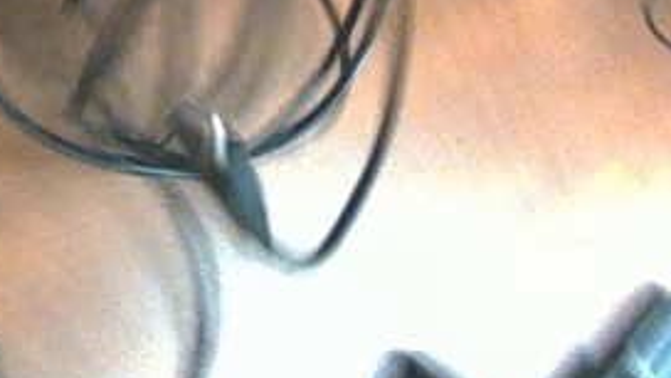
How far into the scene is the point at column 297, row 302, counting from the camera? [centimetres] 42.8cm.
For this image, is the camera closer to the point at column 287, row 327 or not, when compared with the point at column 474, row 159? Yes.
Which one is more distant from the lens: the point at column 620, row 290 or the point at column 191, row 189? The point at column 620, row 290.
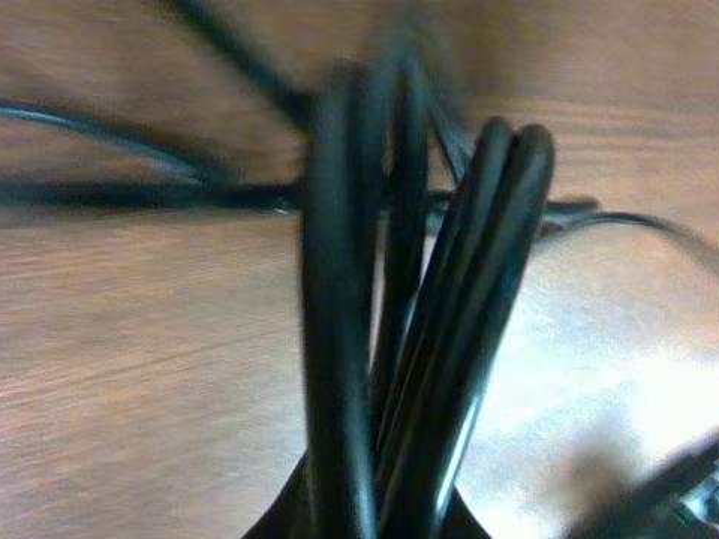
How far into the scene is the point at column 545, row 391, counting from the camera? [centimetres] 33.9cm.
For this image, is the camera closer to the point at column 674, row 102 or not, when compared with the point at column 207, row 291? No.
Which one is more distant from the lens: the point at column 153, row 27 or the point at column 297, row 316? The point at column 297, row 316.
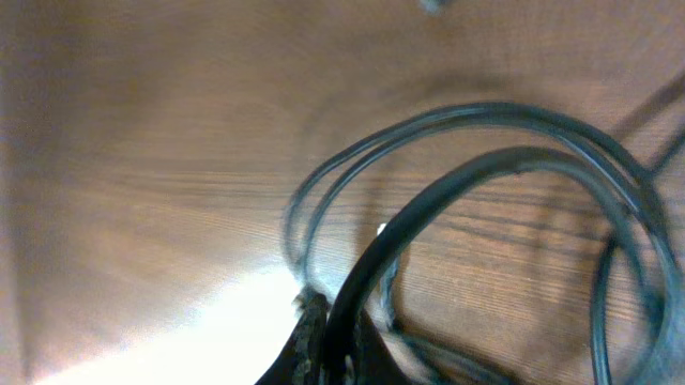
How far into the scene is the point at column 468, row 313, counting from the camera? [centimetres] 20.5cm.
For this image, is the camera closer to the point at column 661, row 341 or not, when compared with the point at column 501, row 350? Yes.
Which one is more distant from the lens: the point at column 41, row 183 or the point at column 437, row 288? The point at column 41, row 183.
